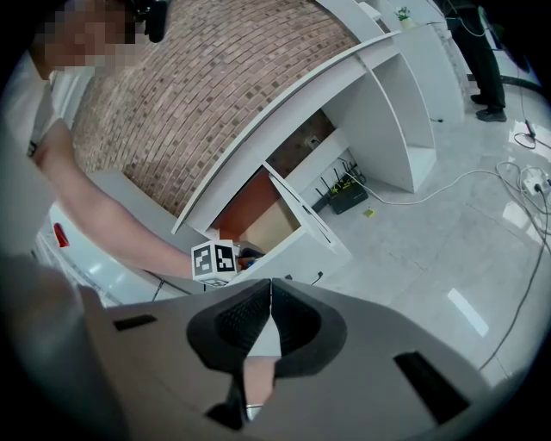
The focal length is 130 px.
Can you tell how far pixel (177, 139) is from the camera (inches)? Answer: The range from the camera to pixel (177, 139) is 27.0 in.
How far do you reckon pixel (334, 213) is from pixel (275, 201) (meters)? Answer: Between pixel (334, 213) and pixel (275, 201), the distance is 0.611 m.
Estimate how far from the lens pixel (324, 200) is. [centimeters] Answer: From the viewpoint of this photo, pixel (324, 200) is 99.9 cm away.
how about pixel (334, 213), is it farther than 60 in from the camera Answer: No.
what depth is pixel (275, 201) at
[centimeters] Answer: Pixel (275, 201) is at a depth of 48.7 cm.
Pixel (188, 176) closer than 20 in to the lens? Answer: No.
